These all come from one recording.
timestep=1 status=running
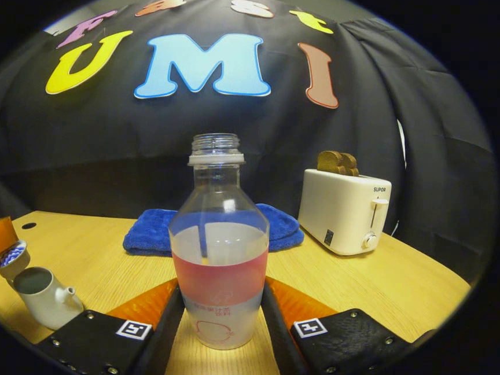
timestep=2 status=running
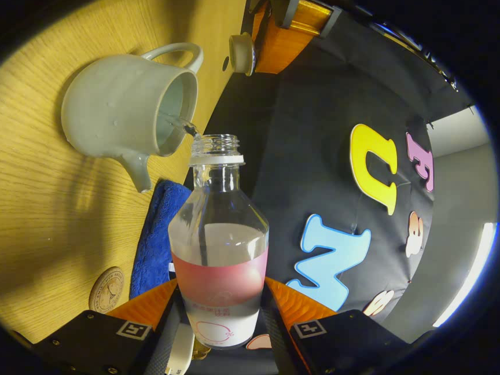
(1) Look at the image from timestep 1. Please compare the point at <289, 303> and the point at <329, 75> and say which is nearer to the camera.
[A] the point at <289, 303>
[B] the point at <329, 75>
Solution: [A] the point at <289, 303>
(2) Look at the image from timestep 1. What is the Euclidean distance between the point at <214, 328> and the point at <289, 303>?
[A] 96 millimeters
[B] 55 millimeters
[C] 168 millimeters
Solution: [B] 55 millimeters
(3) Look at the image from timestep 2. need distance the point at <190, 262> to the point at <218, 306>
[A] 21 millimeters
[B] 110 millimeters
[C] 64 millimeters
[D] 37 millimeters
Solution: [D] 37 millimeters
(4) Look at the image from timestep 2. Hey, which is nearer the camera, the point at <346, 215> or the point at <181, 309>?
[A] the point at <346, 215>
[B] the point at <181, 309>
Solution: [B] the point at <181, 309>
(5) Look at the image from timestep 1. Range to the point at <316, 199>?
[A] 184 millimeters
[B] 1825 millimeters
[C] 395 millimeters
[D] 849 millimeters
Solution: [C] 395 millimeters
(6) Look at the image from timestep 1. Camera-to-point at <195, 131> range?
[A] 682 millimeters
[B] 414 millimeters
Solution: [B] 414 millimeters
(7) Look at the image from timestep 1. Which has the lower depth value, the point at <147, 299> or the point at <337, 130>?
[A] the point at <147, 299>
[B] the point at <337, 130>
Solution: [A] the point at <147, 299>
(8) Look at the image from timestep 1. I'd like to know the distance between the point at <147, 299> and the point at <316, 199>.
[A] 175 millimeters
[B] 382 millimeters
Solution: [B] 382 millimeters
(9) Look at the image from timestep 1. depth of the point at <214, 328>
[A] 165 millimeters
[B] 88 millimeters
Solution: [B] 88 millimeters
